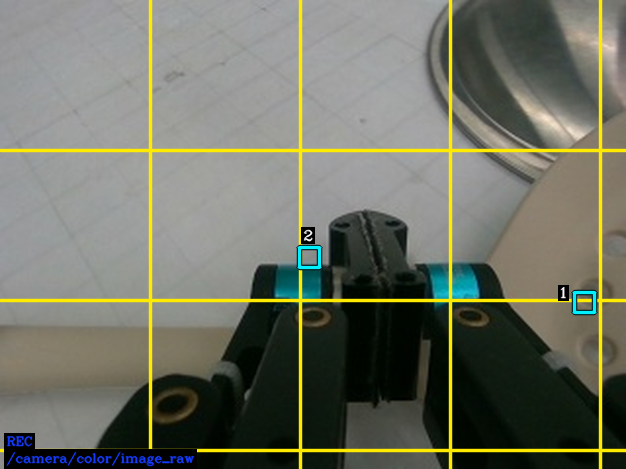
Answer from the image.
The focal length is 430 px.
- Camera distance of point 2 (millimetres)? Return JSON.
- {"value_mm": 122}
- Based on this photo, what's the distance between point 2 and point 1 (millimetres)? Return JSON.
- {"value_mm": 68}
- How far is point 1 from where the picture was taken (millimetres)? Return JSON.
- {"value_mm": 92}
